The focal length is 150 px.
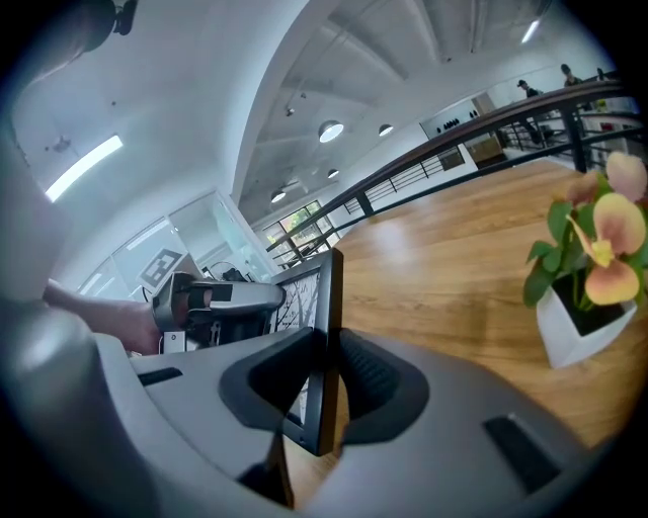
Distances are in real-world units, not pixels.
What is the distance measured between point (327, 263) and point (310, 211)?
607.9 centimetres

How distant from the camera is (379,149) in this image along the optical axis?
4.602 meters

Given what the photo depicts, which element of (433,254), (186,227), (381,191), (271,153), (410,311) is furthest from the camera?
(381,191)

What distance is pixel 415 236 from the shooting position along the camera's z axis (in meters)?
0.372

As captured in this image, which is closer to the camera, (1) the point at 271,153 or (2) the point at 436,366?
(2) the point at 436,366

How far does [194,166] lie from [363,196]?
2781 mm

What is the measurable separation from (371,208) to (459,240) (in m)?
0.806

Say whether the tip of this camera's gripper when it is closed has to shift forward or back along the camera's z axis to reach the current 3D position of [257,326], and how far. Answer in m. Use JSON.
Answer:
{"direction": "forward", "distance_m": 0.052}

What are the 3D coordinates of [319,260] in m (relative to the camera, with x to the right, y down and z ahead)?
(-0.006, 0.005, 0.137)

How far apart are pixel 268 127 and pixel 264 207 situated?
2.349 m

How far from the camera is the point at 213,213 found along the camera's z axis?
257.7cm

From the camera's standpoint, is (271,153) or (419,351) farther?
(271,153)

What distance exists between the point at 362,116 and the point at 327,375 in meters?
5.885

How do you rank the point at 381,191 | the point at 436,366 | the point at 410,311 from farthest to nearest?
the point at 381,191
the point at 410,311
the point at 436,366

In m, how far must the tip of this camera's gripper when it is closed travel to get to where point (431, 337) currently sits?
0.145

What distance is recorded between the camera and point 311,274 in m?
0.141

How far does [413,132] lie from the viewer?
3.615 meters

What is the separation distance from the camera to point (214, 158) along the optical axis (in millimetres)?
2025

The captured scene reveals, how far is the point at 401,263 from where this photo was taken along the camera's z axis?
1.023 feet

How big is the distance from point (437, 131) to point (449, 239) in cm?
583.1

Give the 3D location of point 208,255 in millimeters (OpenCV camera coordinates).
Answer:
(-2965, 3, 3291)

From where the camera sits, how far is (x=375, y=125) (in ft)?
12.759

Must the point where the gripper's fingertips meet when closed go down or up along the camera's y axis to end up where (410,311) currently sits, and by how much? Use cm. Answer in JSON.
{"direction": "down", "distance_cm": 2.8}

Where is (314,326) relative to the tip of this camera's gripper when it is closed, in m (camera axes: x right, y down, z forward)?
(-0.002, 0.002, 0.006)

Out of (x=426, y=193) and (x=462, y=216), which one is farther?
(x=426, y=193)

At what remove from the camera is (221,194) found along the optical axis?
2.127 meters

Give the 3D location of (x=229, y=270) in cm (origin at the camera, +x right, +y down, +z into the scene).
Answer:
(-256.1, 40.7, 365.2)
